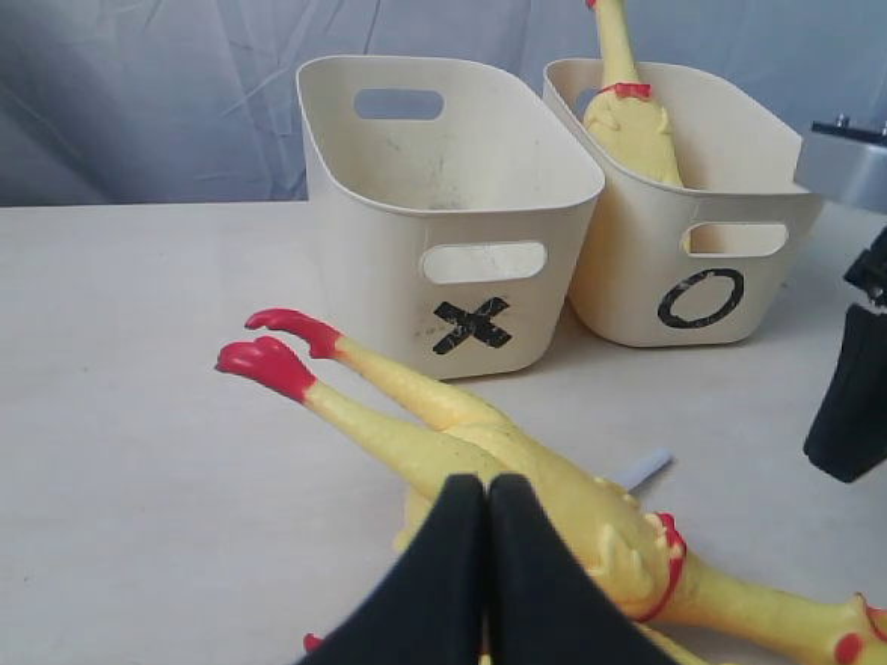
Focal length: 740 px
**Question:** which way to nudge the arm for the chicken at (869,656), left or right
A) right
B) left
**Answer:** A

**Question:** How much further along its pointing direction must the tool tip go to reach the level of the chicken at (869,656)?
A) 16.7 cm
B) 31.3 cm
**Answer:** A

